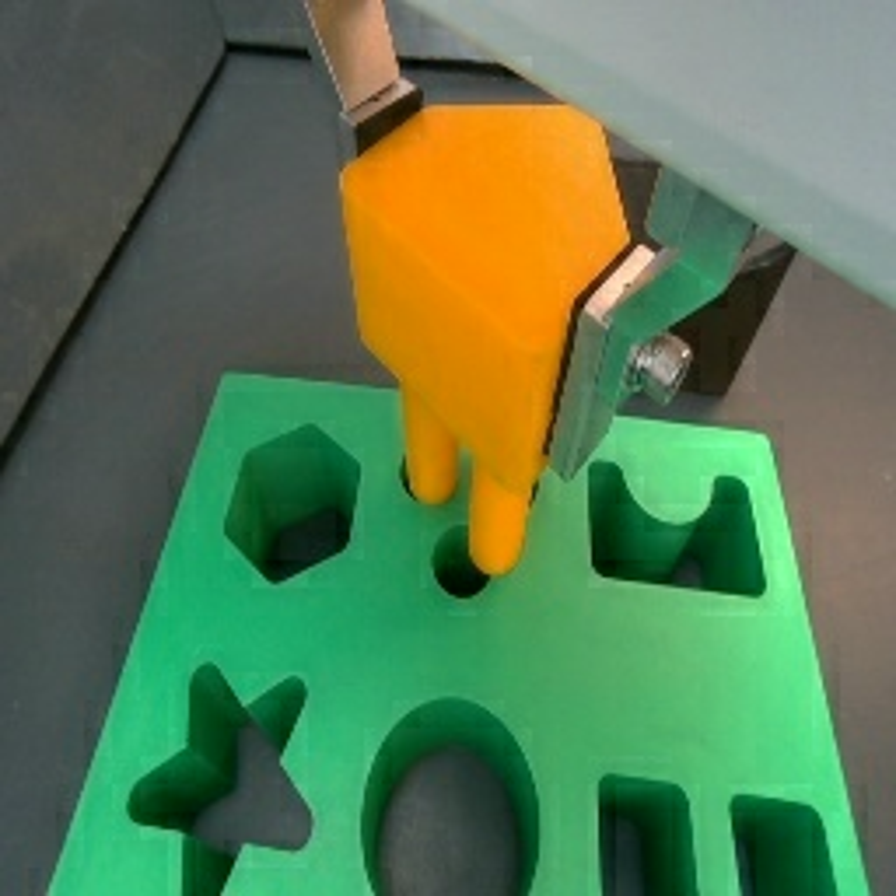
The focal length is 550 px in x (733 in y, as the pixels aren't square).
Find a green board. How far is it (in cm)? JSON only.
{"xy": [649, 659], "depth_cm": 18.2}
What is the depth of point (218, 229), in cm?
35.7
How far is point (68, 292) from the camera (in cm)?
31.5
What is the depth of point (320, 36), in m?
0.12
